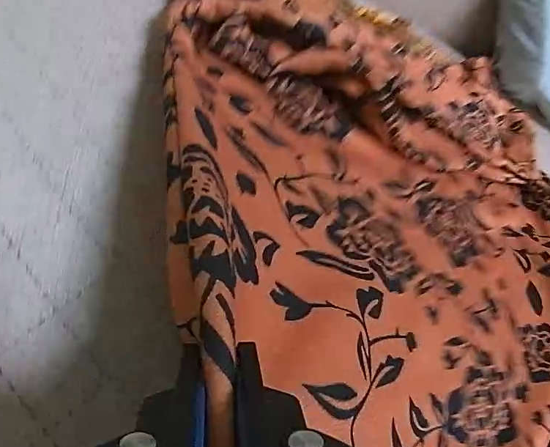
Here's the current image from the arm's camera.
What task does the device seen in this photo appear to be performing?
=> The gripper appears to be grasping the edge of a piece of fabric in order to handle it.
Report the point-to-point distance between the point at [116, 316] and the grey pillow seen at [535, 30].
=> roughly 72.9 centimetres
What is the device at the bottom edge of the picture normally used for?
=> It is normally used for grasping and holding objects.
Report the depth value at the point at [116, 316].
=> roughly 17.9 centimetres
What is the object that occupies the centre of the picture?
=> An orange cloth with a dark floral pattern.
